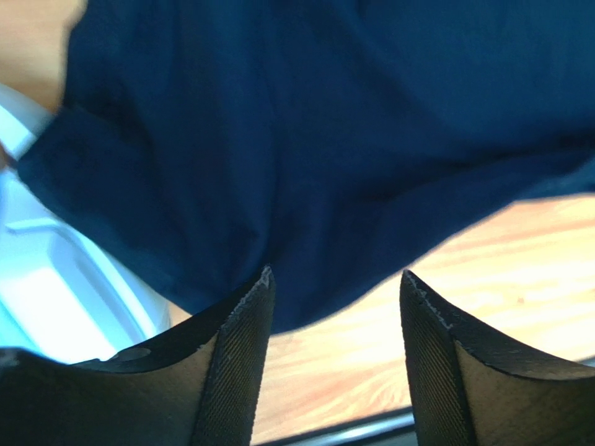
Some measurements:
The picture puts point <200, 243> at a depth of 232 millimetres.
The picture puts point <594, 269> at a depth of 291 millimetres.
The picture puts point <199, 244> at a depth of 231 millimetres.
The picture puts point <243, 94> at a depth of 220 millimetres.
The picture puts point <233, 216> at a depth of 236 millimetres.
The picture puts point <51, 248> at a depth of 151 millimetres.
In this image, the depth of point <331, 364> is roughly 287 millimetres.
